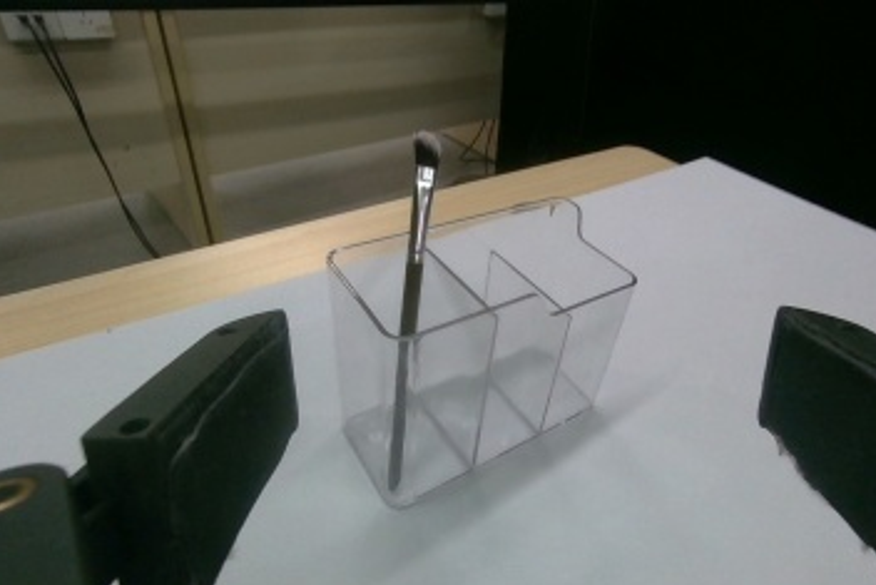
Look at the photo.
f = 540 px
1. How much is the width of the organizer? (Unit: centimeters)
13 cm
2. Checking: how far is the organizer from my camera right now? (Unit: centimeters)
21 cm
3. Let me know the depth of the makeup brush. (Unit: centimeters)
22 cm
